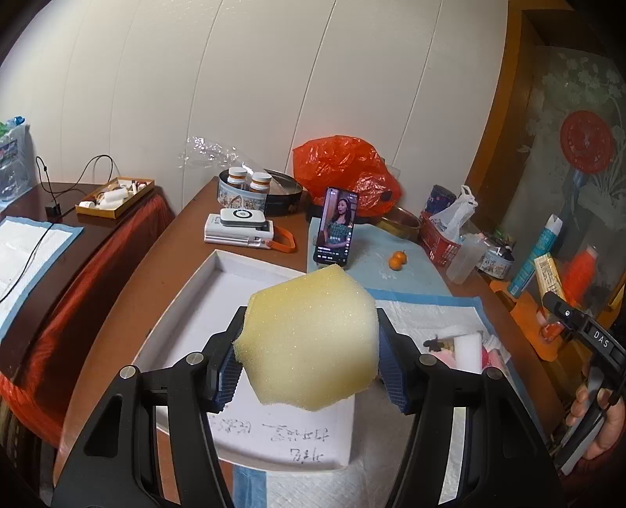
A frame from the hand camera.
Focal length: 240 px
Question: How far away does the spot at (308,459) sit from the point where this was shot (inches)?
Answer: ~7.7 in

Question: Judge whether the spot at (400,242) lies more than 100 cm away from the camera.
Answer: no

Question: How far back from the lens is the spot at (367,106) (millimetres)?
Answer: ~722 mm

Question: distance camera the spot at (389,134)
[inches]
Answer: ~30.9 in

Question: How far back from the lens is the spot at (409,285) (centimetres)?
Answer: ~54.6 cm

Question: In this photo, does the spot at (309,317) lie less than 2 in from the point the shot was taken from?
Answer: no

